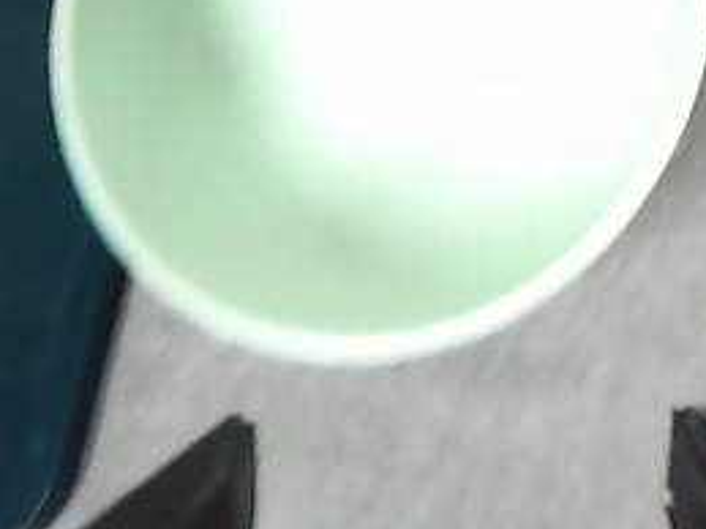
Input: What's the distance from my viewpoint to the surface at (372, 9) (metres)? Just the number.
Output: 0.303
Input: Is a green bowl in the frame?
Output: yes
